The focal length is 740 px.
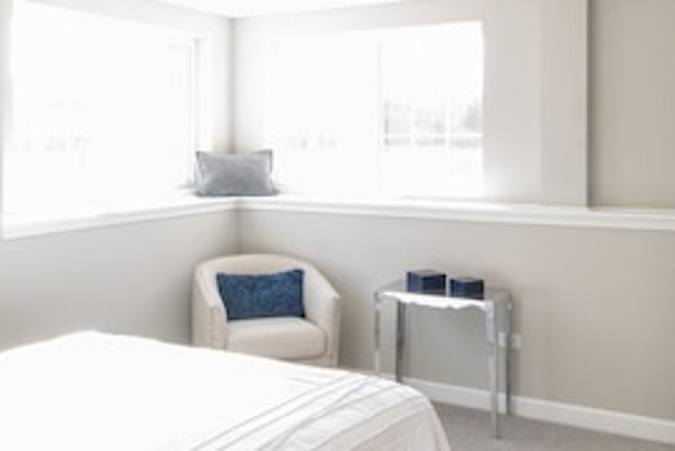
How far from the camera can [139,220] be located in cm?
420

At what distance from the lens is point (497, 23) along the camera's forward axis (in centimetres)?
427

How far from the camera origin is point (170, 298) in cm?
444

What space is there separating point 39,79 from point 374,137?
206cm

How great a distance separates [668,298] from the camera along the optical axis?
3.77 meters

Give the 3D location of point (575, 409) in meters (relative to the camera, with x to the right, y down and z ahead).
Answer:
(1.28, 0.97, 4.06)

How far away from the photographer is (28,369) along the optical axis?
8.70ft

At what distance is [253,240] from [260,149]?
0.65 metres

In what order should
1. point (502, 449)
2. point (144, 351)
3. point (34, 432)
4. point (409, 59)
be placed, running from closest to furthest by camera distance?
point (34, 432)
point (144, 351)
point (502, 449)
point (409, 59)

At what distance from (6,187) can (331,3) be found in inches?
86.6

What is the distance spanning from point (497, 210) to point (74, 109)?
8.03 ft

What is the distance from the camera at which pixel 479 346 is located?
429 centimetres

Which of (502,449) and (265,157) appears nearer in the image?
(502,449)

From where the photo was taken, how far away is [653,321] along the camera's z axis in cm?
382

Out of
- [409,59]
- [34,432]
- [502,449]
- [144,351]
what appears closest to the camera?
[34,432]

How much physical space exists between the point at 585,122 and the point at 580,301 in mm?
969

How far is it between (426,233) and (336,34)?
4.84 ft

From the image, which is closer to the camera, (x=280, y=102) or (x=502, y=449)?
(x=502, y=449)

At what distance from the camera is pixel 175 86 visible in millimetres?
4851

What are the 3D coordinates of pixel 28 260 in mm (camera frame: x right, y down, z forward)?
(-1482, 154, 3610)

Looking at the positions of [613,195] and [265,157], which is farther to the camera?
[265,157]

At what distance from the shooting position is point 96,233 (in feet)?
13.0

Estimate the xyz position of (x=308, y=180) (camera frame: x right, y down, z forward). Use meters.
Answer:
(-0.20, -0.33, 5.08)
